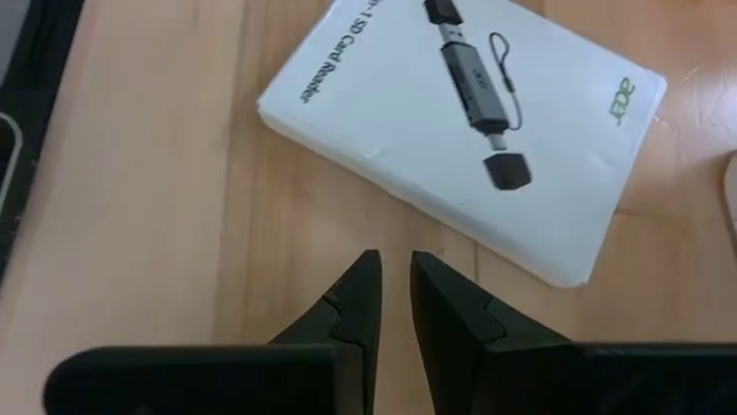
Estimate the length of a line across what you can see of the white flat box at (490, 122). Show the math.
True size ≈ 11.4 cm
Edge pixels: (309, 34), (623, 188)
Size in pixels = √((623 - 309)² + (188 - 34)²) = 350 px
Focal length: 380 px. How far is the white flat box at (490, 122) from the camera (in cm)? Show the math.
Depth = focal length × true size / size in pixels = 380 × 11.4 / 350 = 12.4 cm
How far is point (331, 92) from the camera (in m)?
0.120
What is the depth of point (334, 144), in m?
0.115
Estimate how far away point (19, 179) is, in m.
0.121
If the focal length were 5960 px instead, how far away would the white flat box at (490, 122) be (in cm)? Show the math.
Depth = focal length × true size / size in pixels = 5960 × 11.4 / 350 = 194.1 cm
